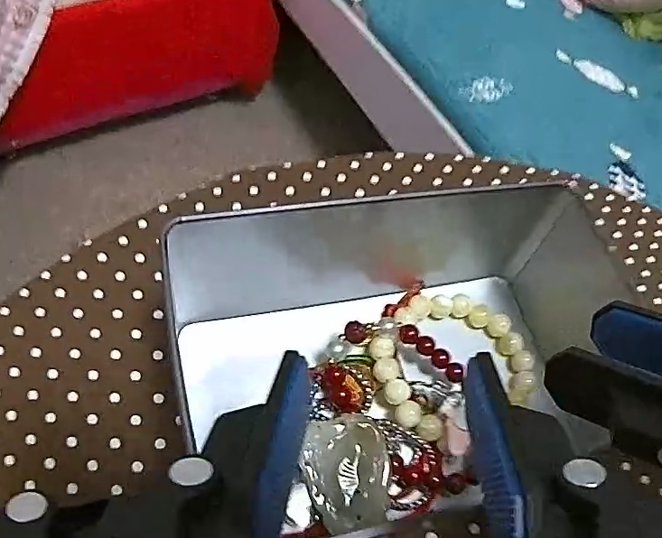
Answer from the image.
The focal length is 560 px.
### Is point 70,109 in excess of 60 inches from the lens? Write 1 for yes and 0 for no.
0

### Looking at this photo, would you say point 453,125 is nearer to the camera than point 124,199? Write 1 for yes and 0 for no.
1

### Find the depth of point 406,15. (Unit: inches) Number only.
33.9

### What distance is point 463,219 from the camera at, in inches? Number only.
7.5

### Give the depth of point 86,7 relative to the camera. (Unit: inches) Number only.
34.7

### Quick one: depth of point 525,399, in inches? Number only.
8.2

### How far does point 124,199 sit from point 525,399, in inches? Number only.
40.6

